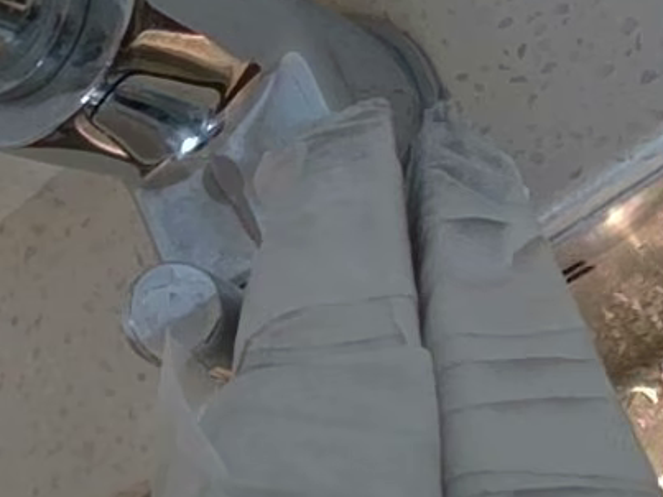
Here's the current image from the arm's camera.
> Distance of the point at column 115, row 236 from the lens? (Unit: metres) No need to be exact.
0.29 metres
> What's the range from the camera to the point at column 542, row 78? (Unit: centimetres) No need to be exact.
24 centimetres
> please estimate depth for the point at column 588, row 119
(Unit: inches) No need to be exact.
9 inches
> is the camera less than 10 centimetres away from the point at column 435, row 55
No
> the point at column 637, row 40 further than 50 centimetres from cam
No
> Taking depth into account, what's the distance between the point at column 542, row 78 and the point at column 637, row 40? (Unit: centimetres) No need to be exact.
2 centimetres
